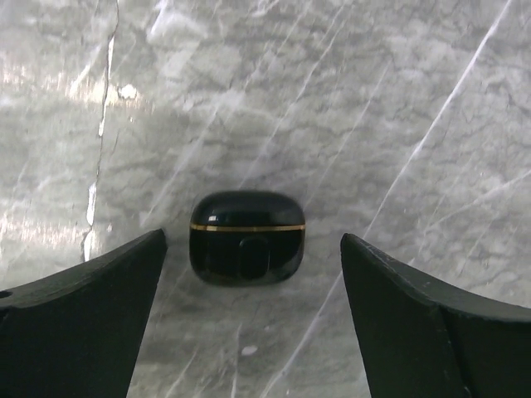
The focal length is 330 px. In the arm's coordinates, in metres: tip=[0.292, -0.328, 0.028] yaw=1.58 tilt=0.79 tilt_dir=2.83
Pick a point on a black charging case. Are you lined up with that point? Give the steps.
Black charging case: at (246, 232)
Going straight down, the gripper lands at: (251, 239)
Gap right in the picture ≈ -0.003 m
Gap up in the picture ≈ 0.005 m
Picture right, in the arm's axes = (cos(yaw), sin(yaw)) = (cos(1.58), sin(1.58)) = (-0.009, 1.000)
Picture up, in the arm's axes = (-sin(yaw), cos(yaw)) = (-1.000, -0.009)
Move = gap right × picture right + gap up × picture up = -0.003 × (-0.009, 1.000) + 0.005 × (-1.000, -0.009) = (-0.005, -0.003) m
Goal = tip + move = (0.292, -0.328) + (-0.005, -0.003) = (0.287, -0.331) m
Length of the move = √((-0.005)² + (-0.003)²) = 0.006 m
Lined up (within 0.02 m)? 0.006 < 0.02, so yes
